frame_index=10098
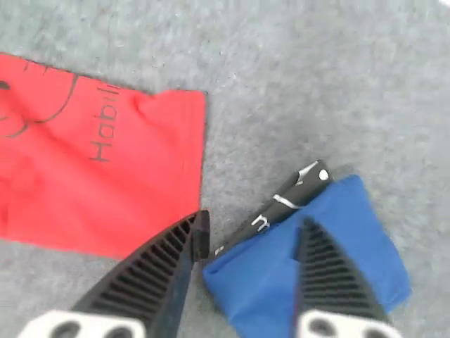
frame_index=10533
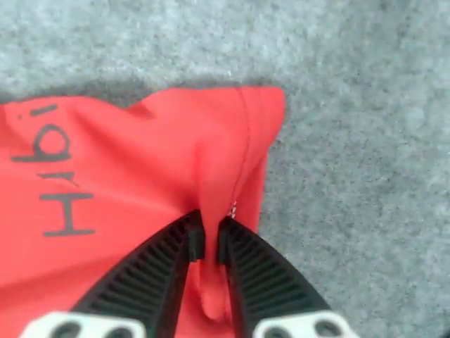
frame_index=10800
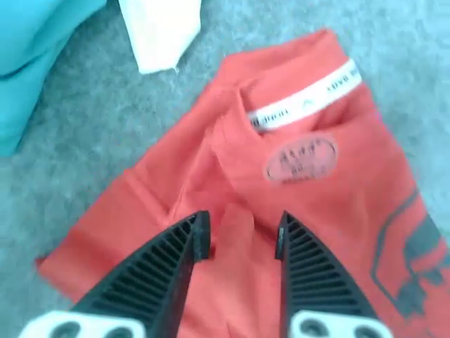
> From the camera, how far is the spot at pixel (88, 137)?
16.0 centimetres.
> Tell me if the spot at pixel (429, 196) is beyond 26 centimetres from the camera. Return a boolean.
False
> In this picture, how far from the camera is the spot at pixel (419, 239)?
18.5 centimetres.
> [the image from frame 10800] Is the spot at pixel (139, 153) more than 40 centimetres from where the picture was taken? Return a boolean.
False
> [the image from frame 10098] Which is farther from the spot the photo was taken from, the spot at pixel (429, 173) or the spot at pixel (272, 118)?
The spot at pixel (429, 173).
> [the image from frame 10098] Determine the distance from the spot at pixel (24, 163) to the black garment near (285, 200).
22.7 centimetres.
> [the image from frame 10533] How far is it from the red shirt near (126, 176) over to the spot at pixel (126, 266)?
3.6 centimetres.
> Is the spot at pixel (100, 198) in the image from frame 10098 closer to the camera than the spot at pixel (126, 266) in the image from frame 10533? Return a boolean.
False
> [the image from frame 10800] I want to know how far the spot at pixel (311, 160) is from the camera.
15.5 centimetres.
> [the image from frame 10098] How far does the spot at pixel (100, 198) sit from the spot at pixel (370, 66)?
31.3 centimetres.
